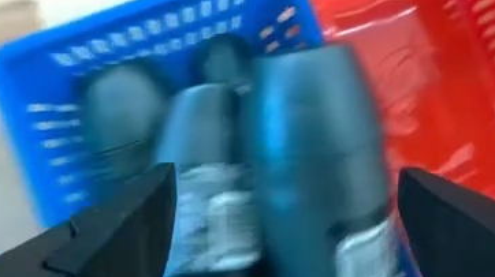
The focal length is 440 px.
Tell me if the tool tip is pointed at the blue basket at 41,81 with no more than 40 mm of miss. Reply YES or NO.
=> NO.
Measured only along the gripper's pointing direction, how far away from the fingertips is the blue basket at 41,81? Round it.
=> Approximately 2 in.
